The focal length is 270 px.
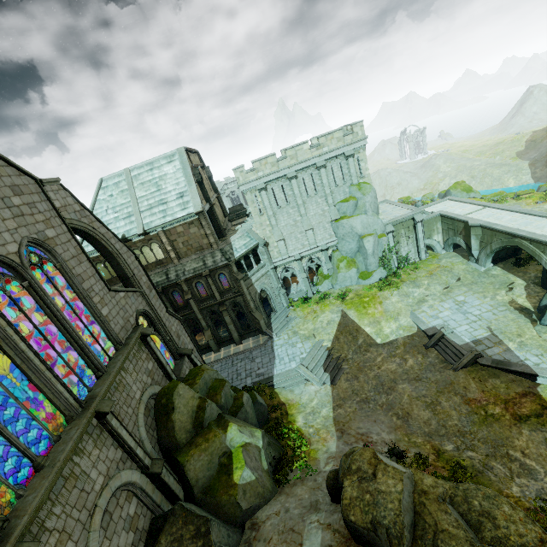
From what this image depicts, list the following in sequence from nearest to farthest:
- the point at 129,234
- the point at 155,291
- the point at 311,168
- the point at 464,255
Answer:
the point at 155,291 < the point at 129,234 < the point at 311,168 < the point at 464,255

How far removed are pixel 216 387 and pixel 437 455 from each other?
45.8ft

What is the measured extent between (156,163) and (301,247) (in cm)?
1741

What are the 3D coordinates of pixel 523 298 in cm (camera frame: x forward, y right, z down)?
(2283, 2087, 210)

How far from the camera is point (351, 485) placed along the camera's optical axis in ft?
32.6

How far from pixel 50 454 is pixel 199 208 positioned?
20.3 metres

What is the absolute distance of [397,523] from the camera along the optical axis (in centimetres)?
868

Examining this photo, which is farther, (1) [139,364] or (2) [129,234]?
(2) [129,234]

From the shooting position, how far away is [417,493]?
9.55 meters

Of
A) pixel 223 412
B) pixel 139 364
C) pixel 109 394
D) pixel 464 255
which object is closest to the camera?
pixel 109 394

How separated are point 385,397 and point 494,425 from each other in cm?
641

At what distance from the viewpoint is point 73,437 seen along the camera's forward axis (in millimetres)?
10094

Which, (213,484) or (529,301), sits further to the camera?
(529,301)

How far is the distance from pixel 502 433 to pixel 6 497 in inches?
1236

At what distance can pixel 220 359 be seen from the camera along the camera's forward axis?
29.1 m

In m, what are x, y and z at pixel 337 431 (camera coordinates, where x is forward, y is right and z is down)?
(18.62, 4.34, 10.74)

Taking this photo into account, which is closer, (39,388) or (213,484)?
(39,388)

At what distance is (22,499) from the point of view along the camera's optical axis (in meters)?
8.38

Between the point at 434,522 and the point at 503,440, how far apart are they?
439 inches

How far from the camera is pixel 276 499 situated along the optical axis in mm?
13531

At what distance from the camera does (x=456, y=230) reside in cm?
2997

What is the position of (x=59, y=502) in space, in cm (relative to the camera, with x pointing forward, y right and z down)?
(912, -714, 766)

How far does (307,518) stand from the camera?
11477 mm
